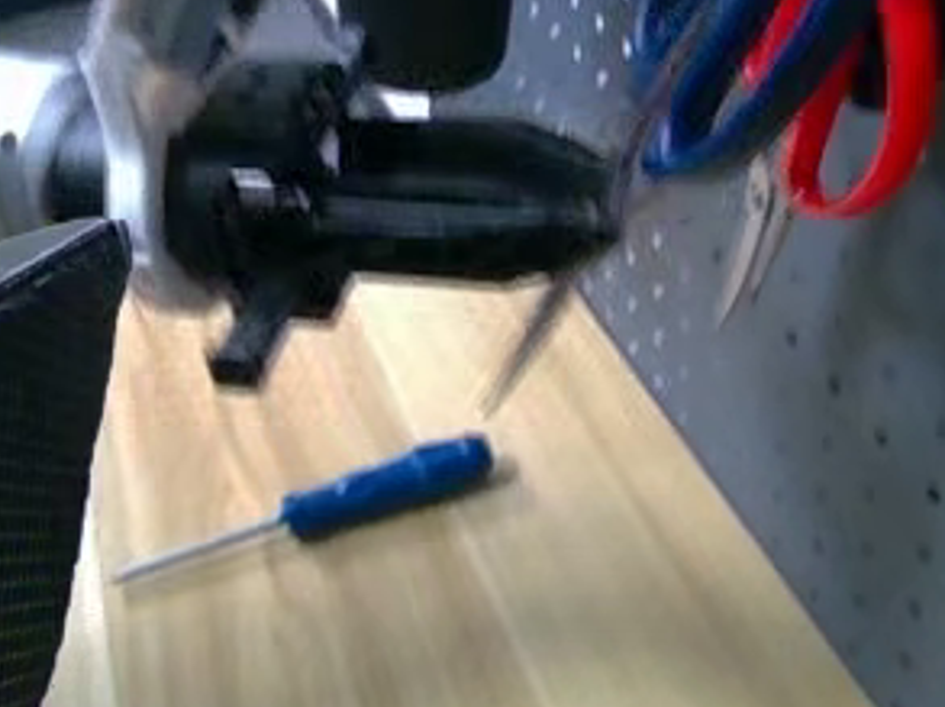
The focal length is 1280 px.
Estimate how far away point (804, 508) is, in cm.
43.1
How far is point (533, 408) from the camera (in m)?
0.56
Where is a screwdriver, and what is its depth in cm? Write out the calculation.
Position in the image: (453, 466)
Endpoints: (121, 570), (491, 455)
Size in the image = √((491 - 121)² + (570 - 455)²) = 387 px
Actual size ≈ 15.2 cm
Distance = focal length × actual size / size in the image = 1280 × 15.2 / 387 = 50.3 cm
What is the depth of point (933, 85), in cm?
28.8
